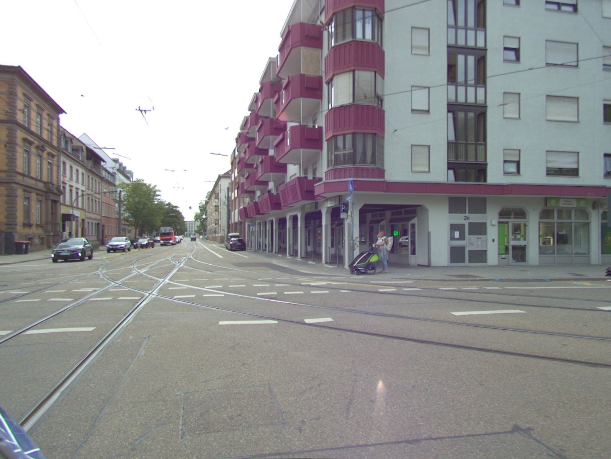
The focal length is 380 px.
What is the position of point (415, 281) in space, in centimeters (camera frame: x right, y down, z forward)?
(355, 162, 1232)

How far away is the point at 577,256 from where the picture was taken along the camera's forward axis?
1973cm

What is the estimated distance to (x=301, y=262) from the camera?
2188 centimetres

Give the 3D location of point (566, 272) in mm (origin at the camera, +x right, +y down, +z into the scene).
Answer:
(10168, 1639, 14883)

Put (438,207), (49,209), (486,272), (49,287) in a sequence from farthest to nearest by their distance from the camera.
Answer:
1. (49,209)
2. (438,207)
3. (486,272)
4. (49,287)

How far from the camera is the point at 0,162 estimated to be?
105 feet

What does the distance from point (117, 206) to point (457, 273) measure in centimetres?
6708

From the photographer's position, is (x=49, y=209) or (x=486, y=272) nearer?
(x=486, y=272)

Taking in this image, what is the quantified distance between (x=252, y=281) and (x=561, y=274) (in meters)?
11.6

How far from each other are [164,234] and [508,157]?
202 ft

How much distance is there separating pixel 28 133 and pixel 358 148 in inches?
1313

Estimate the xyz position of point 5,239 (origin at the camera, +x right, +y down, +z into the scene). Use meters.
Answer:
(-24.88, 0.81, 31.52)

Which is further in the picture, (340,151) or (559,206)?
(559,206)

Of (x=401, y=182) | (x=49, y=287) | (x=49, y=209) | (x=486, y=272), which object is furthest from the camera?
(x=49, y=209)

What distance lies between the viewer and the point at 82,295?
9.19m

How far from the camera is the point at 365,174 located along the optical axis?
16918 mm

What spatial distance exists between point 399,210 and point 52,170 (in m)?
38.5

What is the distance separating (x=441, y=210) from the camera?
18.3 metres

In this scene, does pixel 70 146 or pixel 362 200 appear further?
pixel 70 146

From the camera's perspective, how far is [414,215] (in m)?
19.5

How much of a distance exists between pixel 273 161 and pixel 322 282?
18499 millimetres

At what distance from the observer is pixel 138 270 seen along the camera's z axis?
653 inches

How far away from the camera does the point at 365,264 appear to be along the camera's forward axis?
1463 cm
